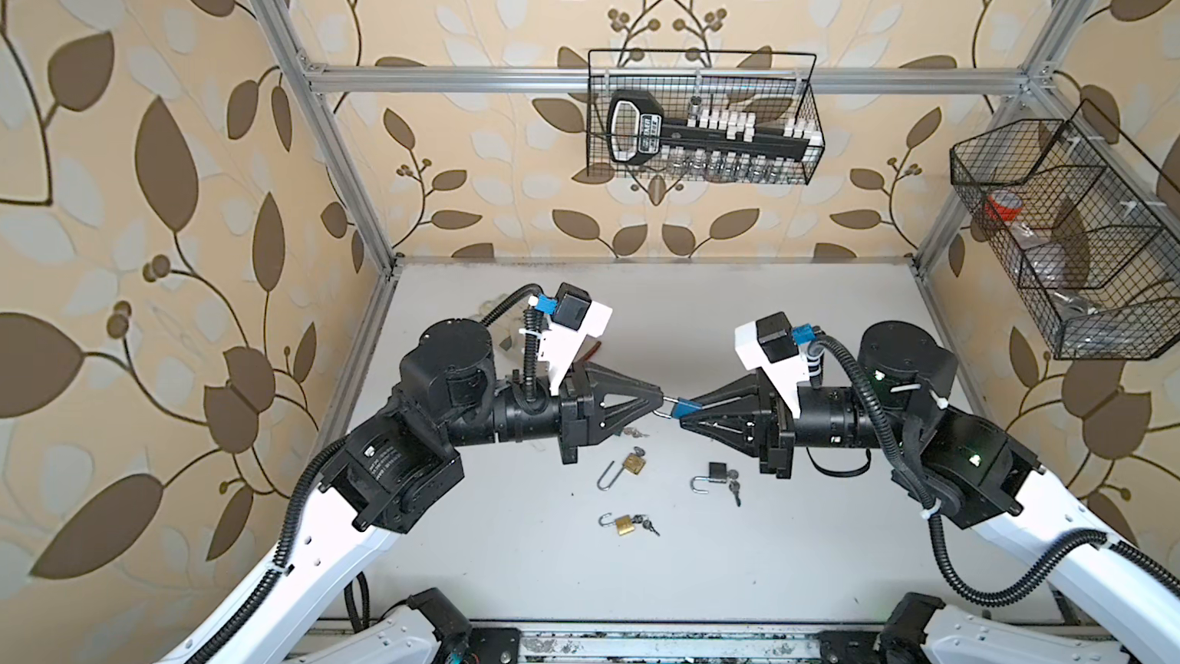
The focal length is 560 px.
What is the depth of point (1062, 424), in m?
0.885
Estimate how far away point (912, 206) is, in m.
1.149
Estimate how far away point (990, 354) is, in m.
1.056
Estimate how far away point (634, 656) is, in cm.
76.4
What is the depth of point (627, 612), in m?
0.795
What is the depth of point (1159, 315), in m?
0.780
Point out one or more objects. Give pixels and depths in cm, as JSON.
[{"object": "black padlock with keys", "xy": [717, 471], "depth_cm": 91.5}, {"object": "brass padlock with keys", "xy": [624, 524], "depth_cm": 86.2}, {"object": "brass padlock long shackle", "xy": [634, 461], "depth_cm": 93.3}, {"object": "aluminium base rail", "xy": [558, 662], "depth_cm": 76.6}, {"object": "red capped item in basket", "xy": [1004, 205], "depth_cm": 89.2}]
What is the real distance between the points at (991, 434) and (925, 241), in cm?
86.4
